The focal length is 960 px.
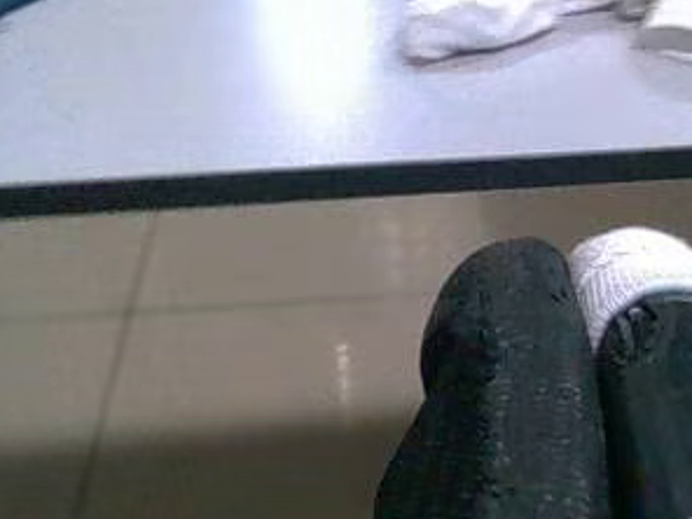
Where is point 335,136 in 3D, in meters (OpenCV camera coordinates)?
(-0.003, -0.049, 0.386)

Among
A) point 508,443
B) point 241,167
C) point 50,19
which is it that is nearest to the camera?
point 508,443

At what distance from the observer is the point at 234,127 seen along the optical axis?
0.390m

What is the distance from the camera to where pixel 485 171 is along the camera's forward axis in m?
0.384

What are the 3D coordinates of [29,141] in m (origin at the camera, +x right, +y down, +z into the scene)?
(-0.118, -0.045, 0.385)

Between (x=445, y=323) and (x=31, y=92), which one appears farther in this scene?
(x=31, y=92)

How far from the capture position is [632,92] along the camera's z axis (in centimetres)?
41.4

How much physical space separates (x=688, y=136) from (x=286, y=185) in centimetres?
17.0

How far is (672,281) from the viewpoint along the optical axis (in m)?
0.081

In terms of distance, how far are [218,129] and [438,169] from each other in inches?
3.47

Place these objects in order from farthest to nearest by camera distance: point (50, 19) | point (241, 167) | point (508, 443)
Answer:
point (50, 19) > point (241, 167) > point (508, 443)

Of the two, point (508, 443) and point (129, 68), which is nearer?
point (508, 443)

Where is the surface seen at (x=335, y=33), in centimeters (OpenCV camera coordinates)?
(-0.4, -10.8, 46.1)

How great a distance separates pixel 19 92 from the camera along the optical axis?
1.371ft

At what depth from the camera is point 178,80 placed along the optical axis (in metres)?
0.422

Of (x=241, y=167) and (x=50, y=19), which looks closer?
(x=241, y=167)

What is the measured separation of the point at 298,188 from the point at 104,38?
142 millimetres

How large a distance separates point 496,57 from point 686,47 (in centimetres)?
9.3

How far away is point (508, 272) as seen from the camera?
3.23 inches

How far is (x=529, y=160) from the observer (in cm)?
38.2

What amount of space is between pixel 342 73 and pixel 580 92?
0.106 metres

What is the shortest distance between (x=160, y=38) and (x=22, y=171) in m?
0.114

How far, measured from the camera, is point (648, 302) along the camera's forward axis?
0.258ft
